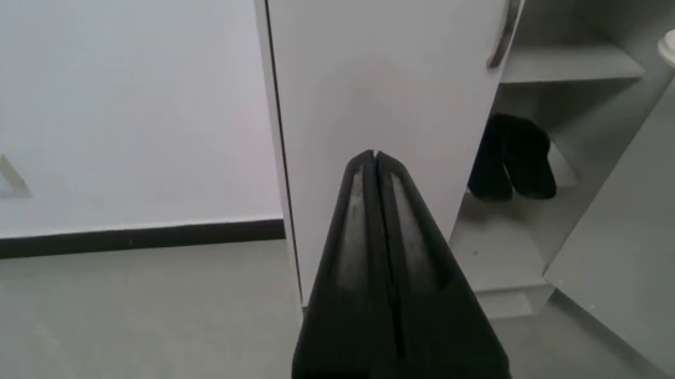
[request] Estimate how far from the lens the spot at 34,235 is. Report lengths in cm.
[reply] 91.0 cm
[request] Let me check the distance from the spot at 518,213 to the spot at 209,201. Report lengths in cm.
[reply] 67.0 cm
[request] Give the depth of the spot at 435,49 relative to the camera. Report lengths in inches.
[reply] 15.0 in
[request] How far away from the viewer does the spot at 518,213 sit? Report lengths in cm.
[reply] 87.3 cm
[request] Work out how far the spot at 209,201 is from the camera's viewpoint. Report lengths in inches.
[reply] 35.0 in
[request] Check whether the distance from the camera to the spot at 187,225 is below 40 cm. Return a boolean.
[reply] False
